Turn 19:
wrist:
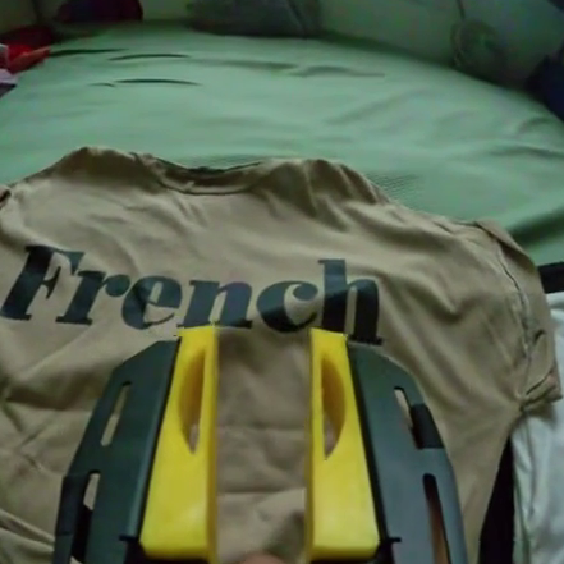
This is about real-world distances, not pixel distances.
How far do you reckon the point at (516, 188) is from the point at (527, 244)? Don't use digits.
eighteen centimetres
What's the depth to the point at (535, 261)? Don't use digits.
forty-one centimetres
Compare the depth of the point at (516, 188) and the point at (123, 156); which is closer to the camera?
the point at (123, 156)
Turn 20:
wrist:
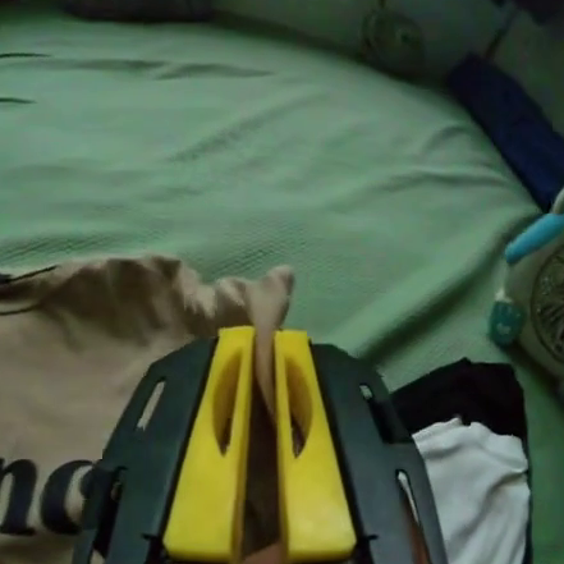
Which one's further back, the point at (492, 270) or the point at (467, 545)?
the point at (492, 270)
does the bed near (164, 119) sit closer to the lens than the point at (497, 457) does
nope
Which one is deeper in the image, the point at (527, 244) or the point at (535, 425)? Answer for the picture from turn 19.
the point at (527, 244)
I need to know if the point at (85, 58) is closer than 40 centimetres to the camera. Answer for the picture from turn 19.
nope
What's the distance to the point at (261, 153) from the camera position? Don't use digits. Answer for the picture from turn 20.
fifty-five centimetres
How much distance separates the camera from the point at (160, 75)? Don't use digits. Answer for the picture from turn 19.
seventy-two centimetres
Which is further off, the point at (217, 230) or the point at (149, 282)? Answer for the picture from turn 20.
the point at (217, 230)
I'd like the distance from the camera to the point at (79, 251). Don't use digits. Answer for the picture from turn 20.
thirty-four centimetres
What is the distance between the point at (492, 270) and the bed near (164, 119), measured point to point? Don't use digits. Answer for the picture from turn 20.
fifty-eight centimetres
